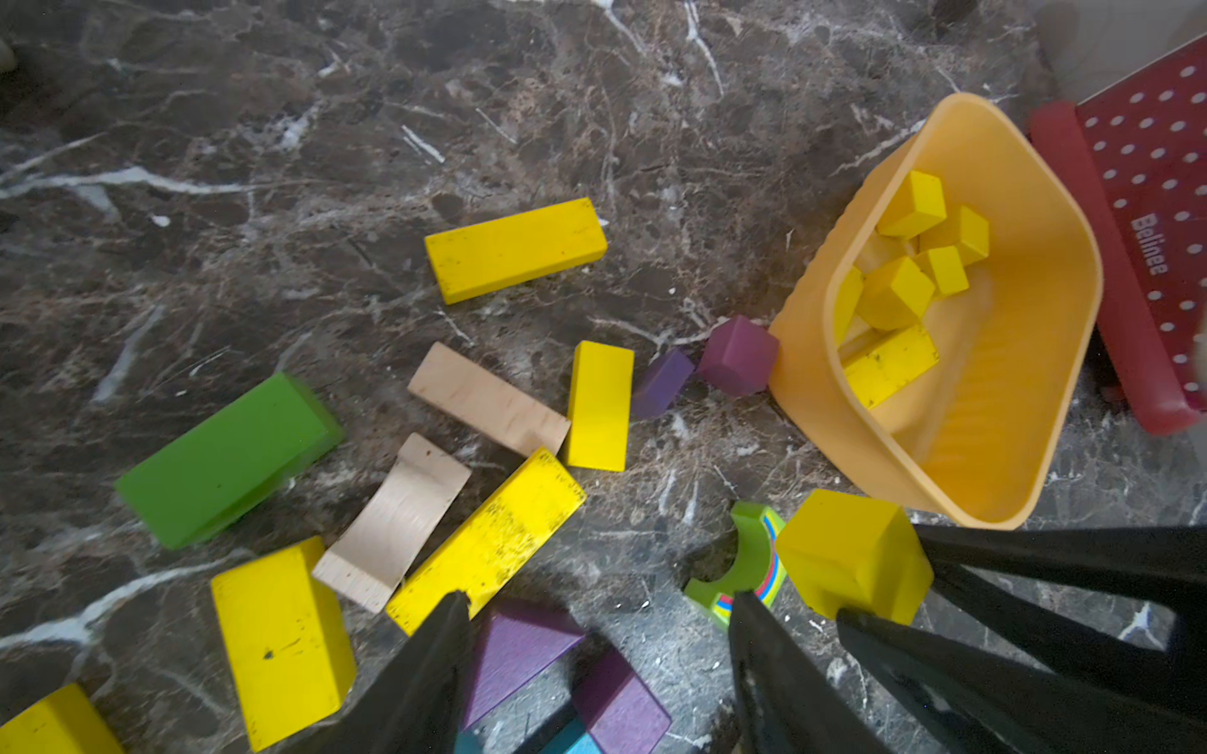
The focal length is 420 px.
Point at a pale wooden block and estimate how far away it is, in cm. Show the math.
Pixel: (366, 561)
Edge pixels: (366, 505), (422, 544)
Apparent size = √((422 - 366)² + (544 - 505)²) = 68 px
Real size ≈ 2.9 cm
Distance from the camera = focal length · real size / apparent size = 420 · 2.9 / 68 = 17.9 cm
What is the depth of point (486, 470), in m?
0.209
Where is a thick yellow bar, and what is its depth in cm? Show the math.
Pixel: (492, 255)
Edge pixels: (434, 271), (599, 223)
Apparent size = √((599 - 434)² + (271 - 223)²) = 172 px
Real size ≈ 9.0 cm
Distance from the camera = focal length · real size / apparent size = 420 · 9.0 / 172 = 22.0 cm
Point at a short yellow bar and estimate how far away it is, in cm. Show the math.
Pixel: (601, 383)
Edge pixels: (594, 468), (604, 345)
Apparent size = √((604 - 594)² + (468 - 345)²) = 123 px
Real size ≈ 6.0 cm
Distance from the camera = focal length · real size / apparent size = 420 · 6.0 / 123 = 20.5 cm
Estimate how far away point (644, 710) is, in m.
0.184
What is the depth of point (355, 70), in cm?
22.2
